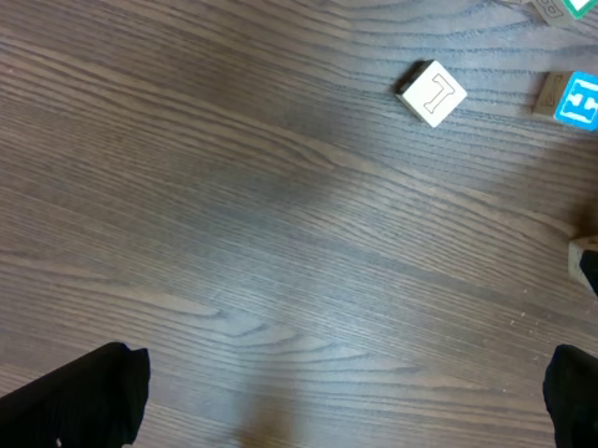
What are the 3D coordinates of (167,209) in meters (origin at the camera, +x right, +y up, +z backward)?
(-0.101, 0.011, -0.321)

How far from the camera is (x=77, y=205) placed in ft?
1.070

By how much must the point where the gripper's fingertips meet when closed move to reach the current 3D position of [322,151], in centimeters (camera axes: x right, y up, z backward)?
(1.1, 8.7, -20.1)

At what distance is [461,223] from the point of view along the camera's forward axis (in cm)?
30.5

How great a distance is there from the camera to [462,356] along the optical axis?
0.347 metres

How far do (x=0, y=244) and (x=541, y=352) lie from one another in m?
0.464

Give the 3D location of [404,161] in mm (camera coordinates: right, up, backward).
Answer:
(78, 46, -293)

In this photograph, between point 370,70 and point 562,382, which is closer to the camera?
point 562,382

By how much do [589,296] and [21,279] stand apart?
0.475 metres

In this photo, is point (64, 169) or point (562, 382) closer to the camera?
point (562, 382)

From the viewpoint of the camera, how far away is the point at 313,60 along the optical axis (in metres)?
0.275

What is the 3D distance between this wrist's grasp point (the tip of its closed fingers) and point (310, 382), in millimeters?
295

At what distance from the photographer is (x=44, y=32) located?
285 millimetres

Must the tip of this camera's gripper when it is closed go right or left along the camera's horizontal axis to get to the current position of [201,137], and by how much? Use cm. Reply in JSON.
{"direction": "left", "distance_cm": 7.7}

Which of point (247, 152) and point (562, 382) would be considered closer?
point (562, 382)

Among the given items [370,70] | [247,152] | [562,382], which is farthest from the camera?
[247,152]

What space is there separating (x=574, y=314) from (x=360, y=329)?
0.599 ft

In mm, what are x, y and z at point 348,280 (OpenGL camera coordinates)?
(41, -46, -330)

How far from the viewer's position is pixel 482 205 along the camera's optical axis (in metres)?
0.299

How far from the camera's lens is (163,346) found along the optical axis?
36.6 centimetres

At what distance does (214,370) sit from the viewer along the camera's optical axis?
14.60 inches

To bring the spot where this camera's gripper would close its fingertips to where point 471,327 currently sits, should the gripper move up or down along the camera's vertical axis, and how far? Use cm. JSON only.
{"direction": "down", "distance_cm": 5.5}

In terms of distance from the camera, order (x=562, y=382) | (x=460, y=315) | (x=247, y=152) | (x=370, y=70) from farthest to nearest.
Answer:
(x=460, y=315)
(x=247, y=152)
(x=370, y=70)
(x=562, y=382)

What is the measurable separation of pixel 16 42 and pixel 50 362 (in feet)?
0.879

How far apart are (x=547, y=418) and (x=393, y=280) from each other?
0.214m

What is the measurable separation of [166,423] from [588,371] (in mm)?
406

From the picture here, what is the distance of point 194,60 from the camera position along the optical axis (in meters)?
0.282
